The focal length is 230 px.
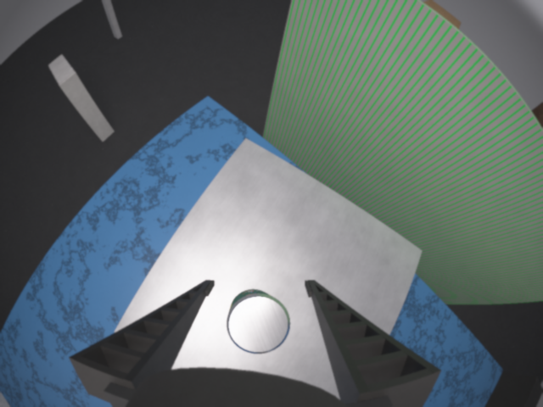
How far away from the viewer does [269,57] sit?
1.52 m

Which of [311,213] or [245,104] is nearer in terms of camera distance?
[311,213]

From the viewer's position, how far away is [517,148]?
10.75 inches

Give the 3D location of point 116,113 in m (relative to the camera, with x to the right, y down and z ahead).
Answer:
(-1.005, -0.586, 1.215)

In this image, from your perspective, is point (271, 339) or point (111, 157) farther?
point (111, 157)

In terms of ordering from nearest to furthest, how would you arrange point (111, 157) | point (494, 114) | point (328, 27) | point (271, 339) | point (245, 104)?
point (271, 339)
point (494, 114)
point (328, 27)
point (111, 157)
point (245, 104)

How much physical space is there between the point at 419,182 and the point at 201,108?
0.58 meters

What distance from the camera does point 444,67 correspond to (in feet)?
0.99

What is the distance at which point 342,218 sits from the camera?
0.41 meters

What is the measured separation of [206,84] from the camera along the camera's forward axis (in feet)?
4.47

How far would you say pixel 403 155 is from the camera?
0.54m

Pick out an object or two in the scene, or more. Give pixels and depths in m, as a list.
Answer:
- can (257, 321): 0.240 m

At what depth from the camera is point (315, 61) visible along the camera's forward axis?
1.677 feet

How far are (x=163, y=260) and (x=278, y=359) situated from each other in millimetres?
247

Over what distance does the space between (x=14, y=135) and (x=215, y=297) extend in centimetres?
229.4

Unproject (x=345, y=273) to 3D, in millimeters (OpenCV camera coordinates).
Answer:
(129, 121, 381)

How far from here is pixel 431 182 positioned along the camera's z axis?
52.6 centimetres

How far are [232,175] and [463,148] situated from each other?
1.635 ft
